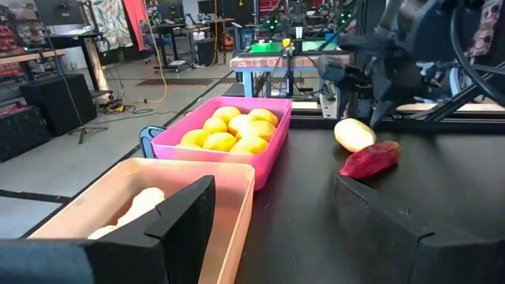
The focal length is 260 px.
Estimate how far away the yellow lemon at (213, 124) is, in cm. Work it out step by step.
Physical size ≈ 4.5 cm
Opposite edges: (202, 126), (225, 123)
Size in pixels = sqrt((225 - 202)^2 + (126 - 123)^2) = 23 px
Distance = focal length * physical size / size in pixels = 260 * 4.5 / 23 = 50.9 cm
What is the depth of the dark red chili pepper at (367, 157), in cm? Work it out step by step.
Physical size ≈ 4.2 cm
Opposite edges: (363, 148), (375, 173)
Size in pixels = sqrt((375 - 363)^2 + (173 - 148)^2) = 28 px
Distance = focal length * physical size / size in pixels = 260 * 4.2 / 28 = 39.0 cm
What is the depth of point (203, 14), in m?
5.19
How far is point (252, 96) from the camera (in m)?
1.69
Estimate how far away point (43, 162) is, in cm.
230.0
